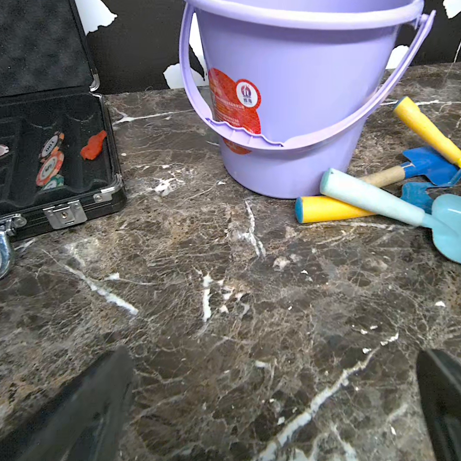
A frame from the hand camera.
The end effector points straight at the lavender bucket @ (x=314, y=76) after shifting 3.2 cm to the right and 6.2 cm up.
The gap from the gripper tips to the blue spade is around 35.0 cm.
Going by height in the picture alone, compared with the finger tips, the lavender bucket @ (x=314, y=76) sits higher.
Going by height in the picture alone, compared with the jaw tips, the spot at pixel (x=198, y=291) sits higher.
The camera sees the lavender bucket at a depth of 22.2 cm.
